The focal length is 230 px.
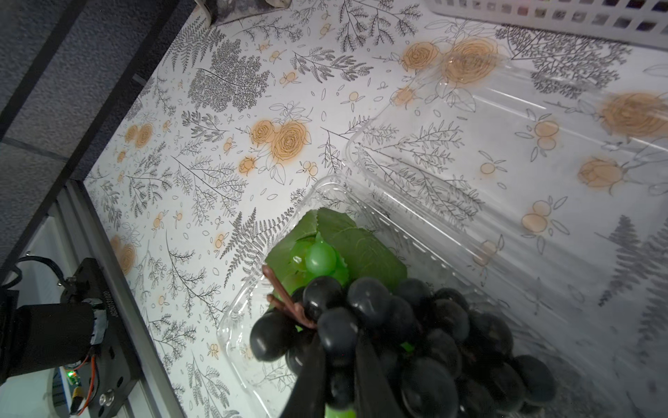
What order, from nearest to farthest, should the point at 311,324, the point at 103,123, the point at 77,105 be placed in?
1. the point at 311,324
2. the point at 77,105
3. the point at 103,123

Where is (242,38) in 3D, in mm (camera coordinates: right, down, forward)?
(-131, -223, 324)

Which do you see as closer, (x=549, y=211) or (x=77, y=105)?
(x=549, y=211)

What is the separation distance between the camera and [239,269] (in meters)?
0.227

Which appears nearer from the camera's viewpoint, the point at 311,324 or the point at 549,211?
the point at 311,324

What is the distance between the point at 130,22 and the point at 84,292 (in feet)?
1.350

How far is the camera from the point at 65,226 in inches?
15.23

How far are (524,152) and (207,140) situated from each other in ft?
1.069

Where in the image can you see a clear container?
(231, 326)

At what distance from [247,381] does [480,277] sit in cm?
19.7

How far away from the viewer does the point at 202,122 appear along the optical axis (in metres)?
0.310

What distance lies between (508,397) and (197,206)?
0.303m

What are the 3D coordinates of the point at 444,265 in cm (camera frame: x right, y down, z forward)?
(7.4, 3.5, 16.0)

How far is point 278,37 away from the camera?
29.2 centimetres

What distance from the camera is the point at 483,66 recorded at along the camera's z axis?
0.602 feet

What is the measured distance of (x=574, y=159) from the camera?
0.481 feet

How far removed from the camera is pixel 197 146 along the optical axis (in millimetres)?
301

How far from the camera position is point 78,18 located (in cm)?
35.9
